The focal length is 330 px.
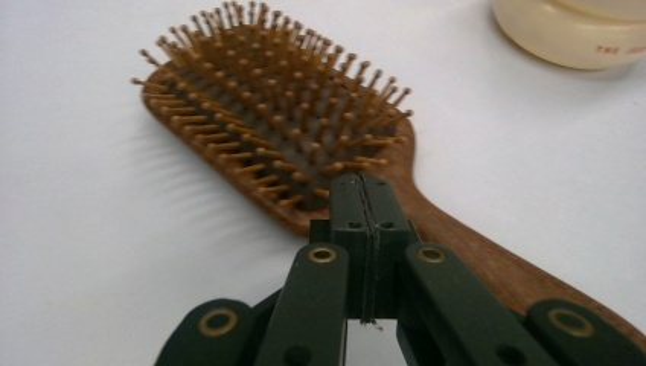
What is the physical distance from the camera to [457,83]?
0.639ft

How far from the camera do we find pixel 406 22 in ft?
0.730

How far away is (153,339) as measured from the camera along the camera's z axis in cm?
12.1

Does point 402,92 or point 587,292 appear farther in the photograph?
point 402,92

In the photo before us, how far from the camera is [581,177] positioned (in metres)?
0.164

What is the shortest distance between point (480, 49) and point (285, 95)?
0.149 metres

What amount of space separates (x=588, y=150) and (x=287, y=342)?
195 millimetres

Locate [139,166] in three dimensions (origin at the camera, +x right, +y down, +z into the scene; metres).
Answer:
(-0.088, -0.008, 0.158)

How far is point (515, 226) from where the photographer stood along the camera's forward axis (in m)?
0.149

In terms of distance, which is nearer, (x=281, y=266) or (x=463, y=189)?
(x=281, y=266)

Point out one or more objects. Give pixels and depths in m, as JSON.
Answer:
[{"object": "hairbrush", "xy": [290, 128], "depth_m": 0.130}, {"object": "cream pot", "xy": [578, 29], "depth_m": 0.182}]

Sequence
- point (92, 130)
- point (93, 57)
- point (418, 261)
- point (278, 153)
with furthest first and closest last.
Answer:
point (93, 57) → point (92, 130) → point (278, 153) → point (418, 261)

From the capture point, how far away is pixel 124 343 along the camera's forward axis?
0.393ft

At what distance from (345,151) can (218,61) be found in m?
0.082

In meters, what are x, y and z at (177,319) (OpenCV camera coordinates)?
(-0.055, 0.052, 0.125)

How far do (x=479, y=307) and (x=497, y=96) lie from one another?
0.556 feet

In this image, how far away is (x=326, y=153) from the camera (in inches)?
4.92

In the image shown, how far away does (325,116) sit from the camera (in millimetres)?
132
